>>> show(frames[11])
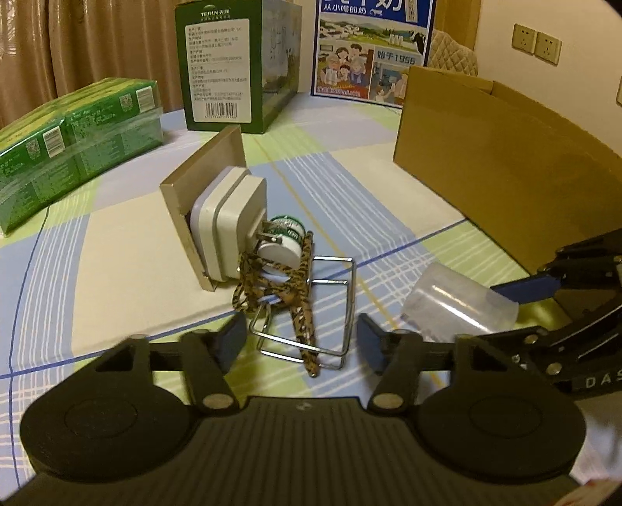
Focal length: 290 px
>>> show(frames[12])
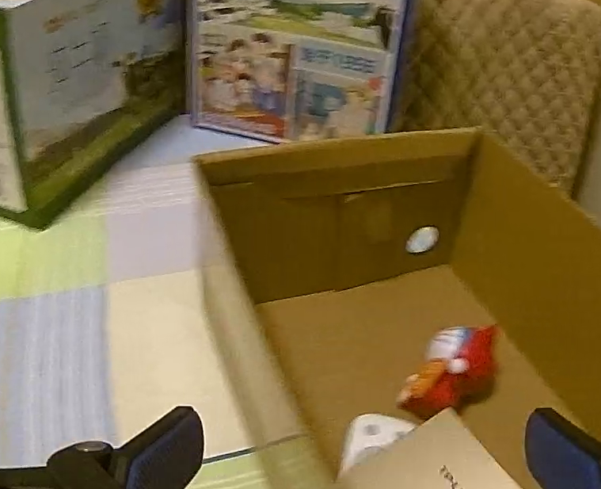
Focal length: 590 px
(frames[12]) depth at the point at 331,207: 0.40 metres.
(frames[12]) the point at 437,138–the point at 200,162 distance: 0.16 metres.
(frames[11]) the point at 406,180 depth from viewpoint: 0.32 metres.
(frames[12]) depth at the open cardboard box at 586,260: 0.33 metres.
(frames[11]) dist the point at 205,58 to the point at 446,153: 0.32 metres.
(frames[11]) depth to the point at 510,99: 0.32 metres.
